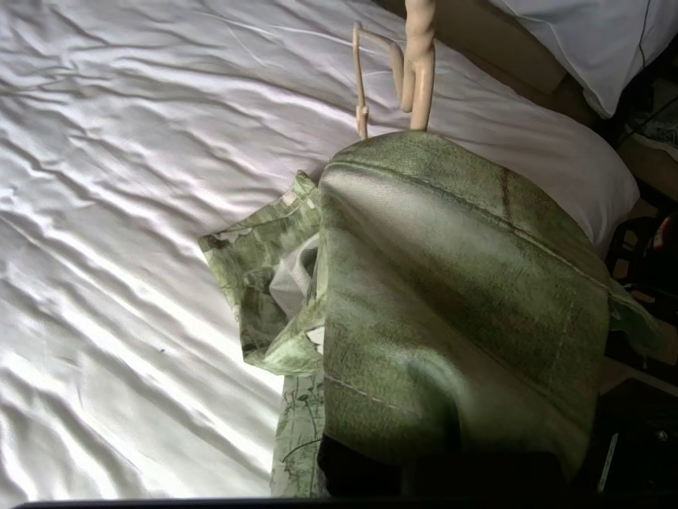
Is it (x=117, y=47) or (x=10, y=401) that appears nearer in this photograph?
(x=10, y=401)

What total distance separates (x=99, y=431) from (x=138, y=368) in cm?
6.2

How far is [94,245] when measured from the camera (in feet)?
1.690

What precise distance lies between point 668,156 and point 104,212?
5.162 ft

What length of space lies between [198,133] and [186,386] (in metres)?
0.305

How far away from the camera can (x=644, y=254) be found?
546 mm

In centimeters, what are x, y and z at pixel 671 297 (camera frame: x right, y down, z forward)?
(40.3, 5.2, 52.5)

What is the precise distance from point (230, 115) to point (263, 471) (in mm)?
416

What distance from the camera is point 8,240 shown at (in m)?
0.512

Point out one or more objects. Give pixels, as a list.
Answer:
- shirt (445, 282)

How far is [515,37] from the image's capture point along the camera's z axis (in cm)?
119.4

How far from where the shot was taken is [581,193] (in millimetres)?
589

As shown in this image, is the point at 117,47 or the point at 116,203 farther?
the point at 117,47

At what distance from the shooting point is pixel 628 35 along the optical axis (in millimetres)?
995

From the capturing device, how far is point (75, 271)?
50.2 centimetres

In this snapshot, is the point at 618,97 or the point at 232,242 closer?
the point at 232,242

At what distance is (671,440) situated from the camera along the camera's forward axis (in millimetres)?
251

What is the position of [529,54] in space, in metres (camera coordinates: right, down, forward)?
(0.513, -0.538, 1.206)
